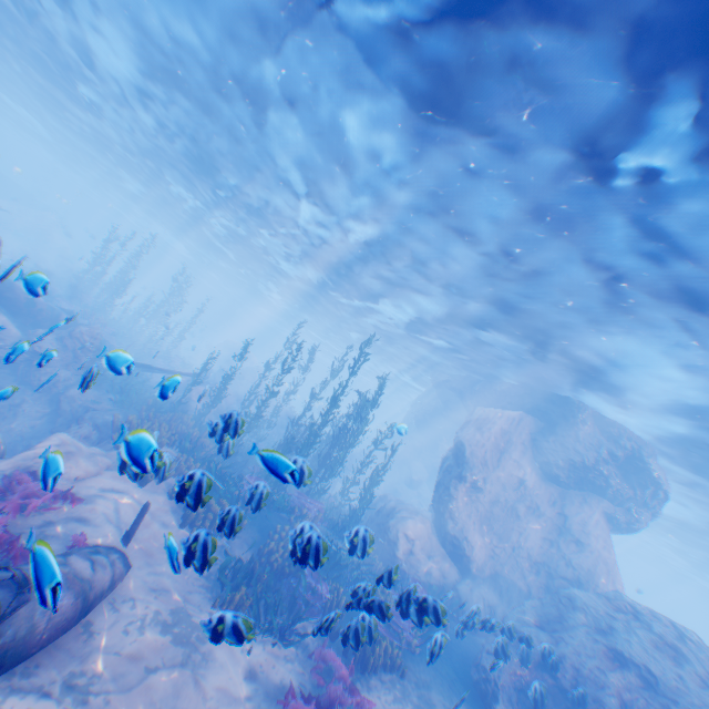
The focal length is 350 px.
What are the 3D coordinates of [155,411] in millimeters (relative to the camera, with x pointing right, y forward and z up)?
(-8778, 15648, -2518)

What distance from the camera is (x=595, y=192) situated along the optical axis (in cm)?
835

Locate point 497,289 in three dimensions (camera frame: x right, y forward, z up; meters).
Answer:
(5.78, 14.28, 2.61)

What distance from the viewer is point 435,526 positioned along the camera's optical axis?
54.4 feet

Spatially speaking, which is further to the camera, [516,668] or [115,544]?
[516,668]

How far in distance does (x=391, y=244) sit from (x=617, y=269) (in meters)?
8.79

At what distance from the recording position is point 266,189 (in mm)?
18828

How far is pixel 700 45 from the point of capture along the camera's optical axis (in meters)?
5.38

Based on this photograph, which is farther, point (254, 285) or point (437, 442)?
point (254, 285)

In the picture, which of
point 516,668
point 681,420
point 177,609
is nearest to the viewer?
point 177,609

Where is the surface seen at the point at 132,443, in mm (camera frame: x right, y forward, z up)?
(-2572, 4105, -1033)

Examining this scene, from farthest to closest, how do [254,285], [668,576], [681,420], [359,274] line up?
[668,576] → [254,285] → [359,274] → [681,420]

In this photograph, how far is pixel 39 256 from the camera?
3734 centimetres

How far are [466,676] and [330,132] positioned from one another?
17211 mm

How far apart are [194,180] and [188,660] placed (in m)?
26.1

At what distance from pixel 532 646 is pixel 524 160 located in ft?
45.2

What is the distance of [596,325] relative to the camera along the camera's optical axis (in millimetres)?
12602

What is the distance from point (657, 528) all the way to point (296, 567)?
1556 inches

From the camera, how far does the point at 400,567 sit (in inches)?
572

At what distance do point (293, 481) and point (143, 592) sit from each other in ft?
19.9

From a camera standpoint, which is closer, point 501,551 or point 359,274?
point 501,551

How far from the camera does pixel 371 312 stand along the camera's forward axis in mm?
26984

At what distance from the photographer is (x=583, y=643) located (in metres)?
10.8
